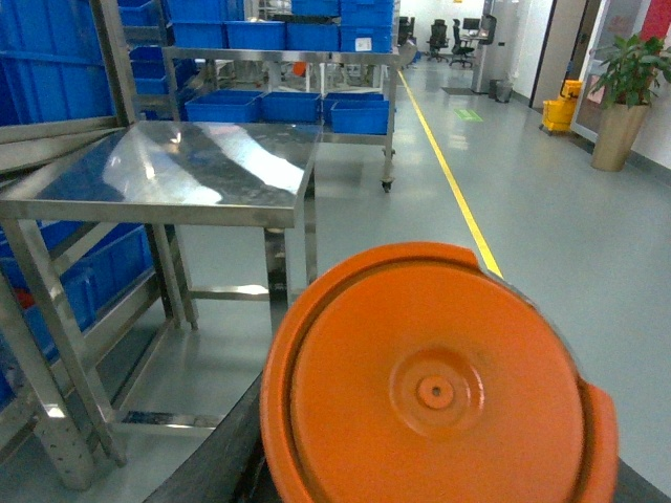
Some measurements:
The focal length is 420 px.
Going straight from the orange cap seen at 436,394 to point 77,242 covers 39.5 inches.
Given point 31,175 and the orange cap seen at 436,394, the farther one from the lens is point 31,175.
Point 124,326 is at a depth of 51.1 inches.
The estimated depth of point 77,242 from the camera is 34.9 inches.
